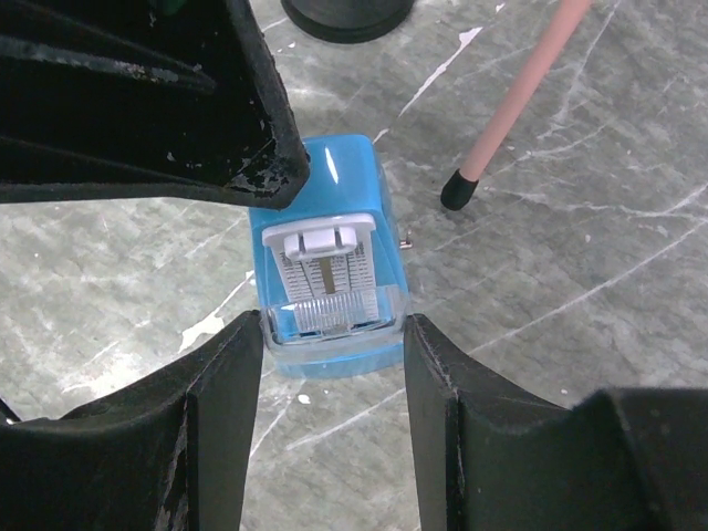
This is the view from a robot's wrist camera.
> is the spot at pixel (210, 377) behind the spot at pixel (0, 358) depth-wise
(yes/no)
No.
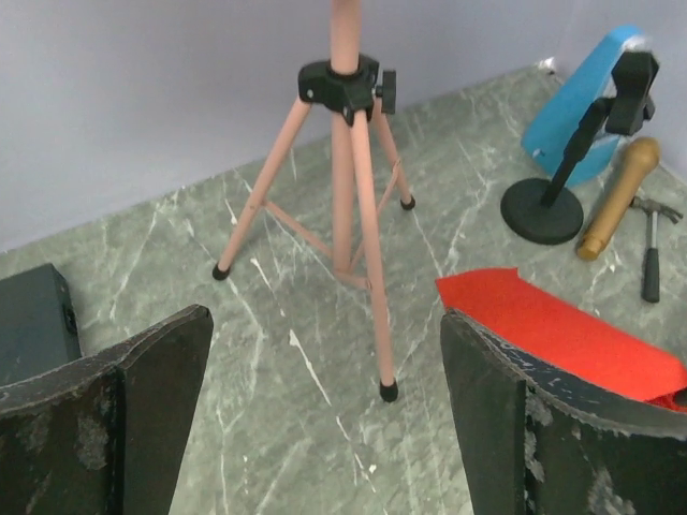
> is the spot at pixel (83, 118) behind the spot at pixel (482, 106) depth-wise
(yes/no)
No.
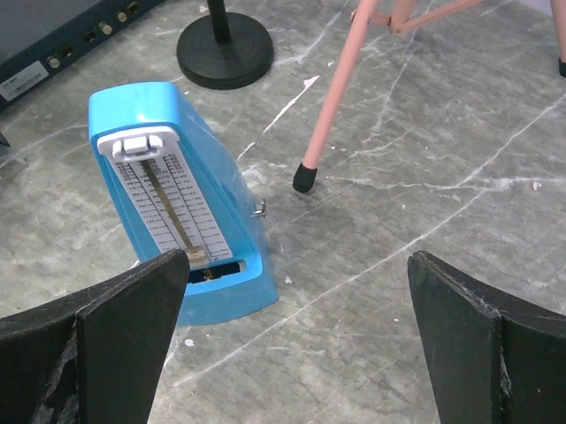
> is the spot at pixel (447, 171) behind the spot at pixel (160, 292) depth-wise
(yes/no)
Yes.
